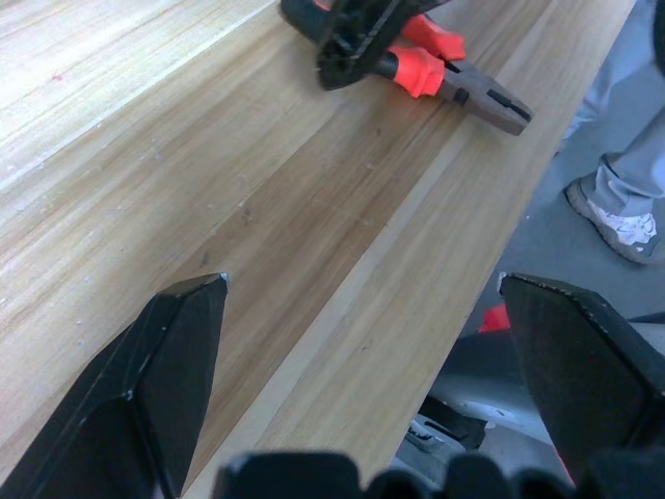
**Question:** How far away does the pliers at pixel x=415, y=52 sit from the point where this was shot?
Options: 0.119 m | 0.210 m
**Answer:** 0.210 m

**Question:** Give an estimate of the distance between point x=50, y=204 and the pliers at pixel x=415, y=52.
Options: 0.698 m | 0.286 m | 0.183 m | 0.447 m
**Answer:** 0.183 m

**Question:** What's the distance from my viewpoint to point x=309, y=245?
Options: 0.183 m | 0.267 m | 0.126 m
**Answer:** 0.183 m

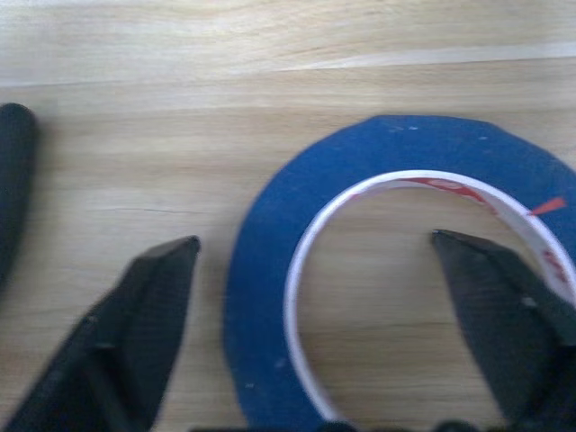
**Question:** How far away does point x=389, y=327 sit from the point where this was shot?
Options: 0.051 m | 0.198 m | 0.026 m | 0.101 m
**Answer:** 0.101 m

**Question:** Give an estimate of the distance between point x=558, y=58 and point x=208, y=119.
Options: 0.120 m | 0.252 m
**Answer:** 0.120 m

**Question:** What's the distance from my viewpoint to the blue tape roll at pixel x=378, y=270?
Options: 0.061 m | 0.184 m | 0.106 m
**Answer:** 0.106 m

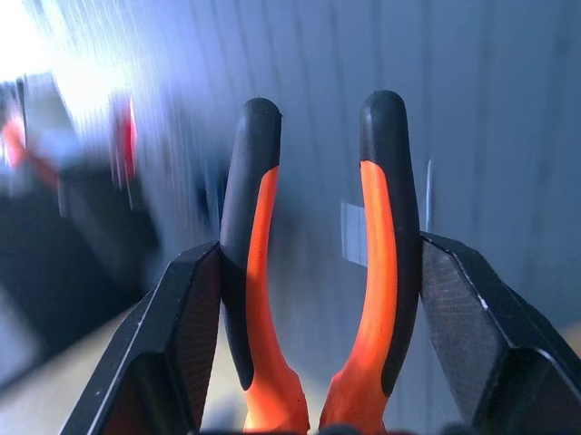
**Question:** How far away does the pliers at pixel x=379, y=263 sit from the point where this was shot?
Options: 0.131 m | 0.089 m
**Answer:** 0.089 m

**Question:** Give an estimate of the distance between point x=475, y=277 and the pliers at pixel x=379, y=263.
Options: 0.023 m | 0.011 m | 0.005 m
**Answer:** 0.023 m

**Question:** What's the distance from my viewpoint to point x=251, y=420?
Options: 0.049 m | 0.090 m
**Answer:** 0.090 m

